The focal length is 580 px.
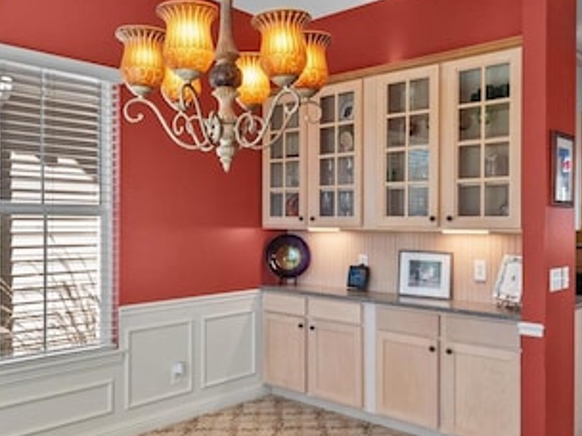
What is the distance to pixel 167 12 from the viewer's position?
202 cm

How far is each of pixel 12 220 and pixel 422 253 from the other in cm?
273

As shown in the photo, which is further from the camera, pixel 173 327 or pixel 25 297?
pixel 173 327

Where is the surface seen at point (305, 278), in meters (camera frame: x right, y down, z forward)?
(0.11, 0.51, 4.82)

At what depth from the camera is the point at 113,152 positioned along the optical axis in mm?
3619

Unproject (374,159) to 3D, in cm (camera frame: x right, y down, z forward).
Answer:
(57, -41, 409)

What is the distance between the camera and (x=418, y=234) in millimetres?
4262

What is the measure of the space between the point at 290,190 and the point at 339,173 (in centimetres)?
46

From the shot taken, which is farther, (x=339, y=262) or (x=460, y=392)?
(x=339, y=262)

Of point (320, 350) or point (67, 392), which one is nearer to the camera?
point (67, 392)

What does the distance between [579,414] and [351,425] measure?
145 centimetres

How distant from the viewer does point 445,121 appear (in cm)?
376

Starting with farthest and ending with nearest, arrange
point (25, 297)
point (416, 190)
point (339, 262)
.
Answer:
point (339, 262) > point (416, 190) > point (25, 297)

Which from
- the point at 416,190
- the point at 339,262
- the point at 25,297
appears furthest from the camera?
the point at 339,262

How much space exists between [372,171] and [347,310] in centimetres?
100

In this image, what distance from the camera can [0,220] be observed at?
312cm

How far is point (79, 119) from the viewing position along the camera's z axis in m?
3.48

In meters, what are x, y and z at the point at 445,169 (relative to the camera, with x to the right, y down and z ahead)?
(0.97, -0.31, 3.76)

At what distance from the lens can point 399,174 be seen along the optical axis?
4014 millimetres

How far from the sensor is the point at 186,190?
13.4 ft

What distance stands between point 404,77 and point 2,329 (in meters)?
2.97

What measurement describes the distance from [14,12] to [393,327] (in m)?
3.00

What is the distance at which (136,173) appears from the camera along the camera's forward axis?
3.75m
